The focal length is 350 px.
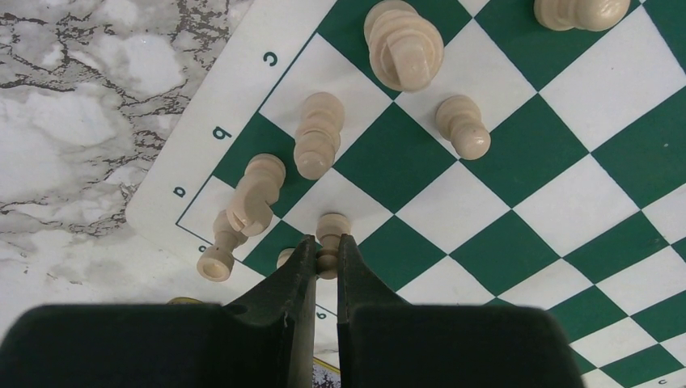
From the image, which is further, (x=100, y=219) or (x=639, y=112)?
(x=100, y=219)

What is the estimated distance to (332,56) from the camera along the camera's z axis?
0.123 meters

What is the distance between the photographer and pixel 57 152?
0.490 feet

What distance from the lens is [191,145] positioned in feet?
0.472

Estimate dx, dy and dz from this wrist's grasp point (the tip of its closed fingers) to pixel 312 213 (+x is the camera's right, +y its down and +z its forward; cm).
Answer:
(-0.8, -1.2, 1.2)

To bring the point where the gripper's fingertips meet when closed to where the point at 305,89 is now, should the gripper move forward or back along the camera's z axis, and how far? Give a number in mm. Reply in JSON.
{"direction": "back", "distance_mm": 20}

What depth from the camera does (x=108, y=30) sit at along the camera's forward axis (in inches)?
4.77

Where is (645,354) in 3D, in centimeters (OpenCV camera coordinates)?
(18.4, 9.6, 21.2)

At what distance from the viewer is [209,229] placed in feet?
0.553

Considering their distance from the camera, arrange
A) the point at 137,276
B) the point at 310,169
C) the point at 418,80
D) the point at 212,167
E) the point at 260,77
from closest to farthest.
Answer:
the point at 418,80 → the point at 310,169 → the point at 260,77 → the point at 212,167 → the point at 137,276

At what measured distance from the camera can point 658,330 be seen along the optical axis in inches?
7.82

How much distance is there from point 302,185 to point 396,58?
0.293 ft

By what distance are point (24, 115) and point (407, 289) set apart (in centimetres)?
18.8

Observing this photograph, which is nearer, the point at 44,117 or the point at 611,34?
the point at 611,34

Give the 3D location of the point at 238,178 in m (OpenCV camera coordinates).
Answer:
(-0.047, -0.009, 0.152)

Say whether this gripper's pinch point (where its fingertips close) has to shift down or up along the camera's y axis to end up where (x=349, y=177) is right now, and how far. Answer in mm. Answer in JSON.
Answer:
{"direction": "up", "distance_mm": 28}

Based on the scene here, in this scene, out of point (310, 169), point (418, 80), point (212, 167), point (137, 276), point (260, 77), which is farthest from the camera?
point (137, 276)

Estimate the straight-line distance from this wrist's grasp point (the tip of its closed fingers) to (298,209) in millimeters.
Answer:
23

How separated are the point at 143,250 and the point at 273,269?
0.068 metres

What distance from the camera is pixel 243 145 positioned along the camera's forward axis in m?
0.143

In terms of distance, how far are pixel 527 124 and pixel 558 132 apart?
1.3cm

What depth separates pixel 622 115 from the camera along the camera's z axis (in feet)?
0.426

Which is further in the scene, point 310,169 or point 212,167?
point 212,167

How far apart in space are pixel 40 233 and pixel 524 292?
0.827 feet

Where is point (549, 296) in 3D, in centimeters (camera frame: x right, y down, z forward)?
(10.9, 5.3, 18.6)

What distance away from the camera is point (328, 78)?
12.7cm
